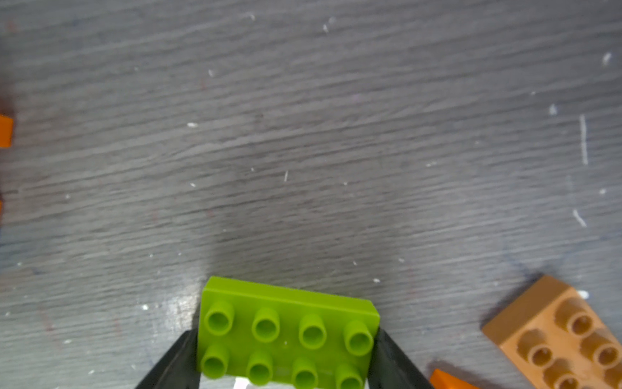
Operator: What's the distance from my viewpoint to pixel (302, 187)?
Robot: 8.4 cm
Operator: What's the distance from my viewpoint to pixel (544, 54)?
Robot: 8.4 cm
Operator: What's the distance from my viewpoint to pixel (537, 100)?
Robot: 8.6 cm
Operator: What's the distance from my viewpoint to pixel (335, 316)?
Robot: 8.1 cm
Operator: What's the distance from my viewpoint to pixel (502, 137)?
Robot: 8.7 cm
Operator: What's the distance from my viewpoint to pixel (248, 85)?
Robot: 7.8 cm
